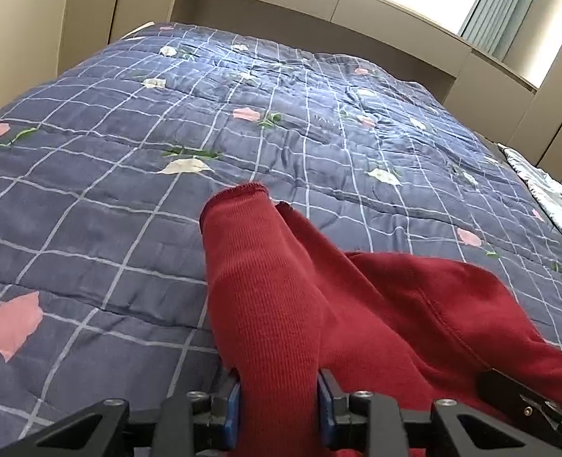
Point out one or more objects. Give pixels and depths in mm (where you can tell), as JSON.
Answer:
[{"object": "blue checked quilt", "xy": [122, 188], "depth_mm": 326}, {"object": "dark red knit garment", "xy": [379, 306]}]

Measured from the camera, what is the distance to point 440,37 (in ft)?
5.089

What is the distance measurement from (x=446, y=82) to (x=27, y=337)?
200.6 cm

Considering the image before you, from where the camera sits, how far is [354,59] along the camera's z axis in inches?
45.82

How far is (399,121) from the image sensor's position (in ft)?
2.720

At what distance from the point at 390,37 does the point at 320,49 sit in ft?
1.162

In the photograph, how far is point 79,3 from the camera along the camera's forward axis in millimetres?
1406

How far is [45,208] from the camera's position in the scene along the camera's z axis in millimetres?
272

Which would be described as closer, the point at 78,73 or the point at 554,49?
the point at 78,73

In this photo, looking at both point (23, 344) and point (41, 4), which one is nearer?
point (23, 344)

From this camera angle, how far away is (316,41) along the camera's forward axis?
1.720m

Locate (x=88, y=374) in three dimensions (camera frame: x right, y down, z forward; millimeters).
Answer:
(-107, 76, 179)

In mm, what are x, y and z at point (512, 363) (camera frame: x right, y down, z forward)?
(152, 82, 203)

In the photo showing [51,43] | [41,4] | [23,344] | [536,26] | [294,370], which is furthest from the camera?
[536,26]

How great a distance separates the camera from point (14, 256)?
0.736ft

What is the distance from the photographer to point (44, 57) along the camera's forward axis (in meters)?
1.393

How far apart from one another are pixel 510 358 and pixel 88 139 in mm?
435

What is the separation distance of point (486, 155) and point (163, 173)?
2.703 feet
